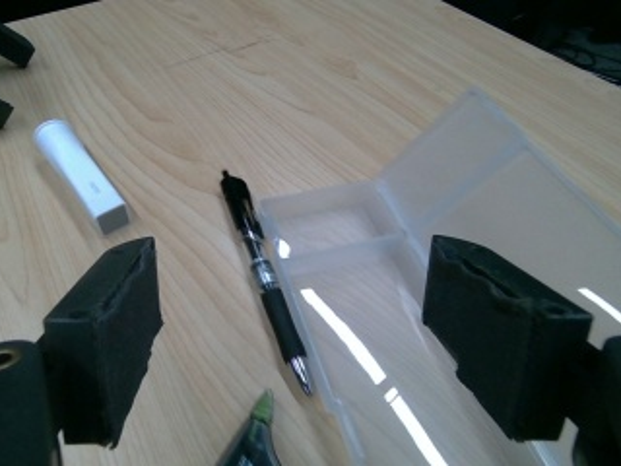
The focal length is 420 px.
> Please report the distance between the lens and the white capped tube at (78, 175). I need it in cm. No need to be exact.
roughly 25 centimeters
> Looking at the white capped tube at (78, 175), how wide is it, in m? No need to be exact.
roughly 0.02 meters
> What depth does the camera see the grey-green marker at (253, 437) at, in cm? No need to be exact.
roughly 17 centimeters
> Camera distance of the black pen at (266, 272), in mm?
roughly 224 millimeters
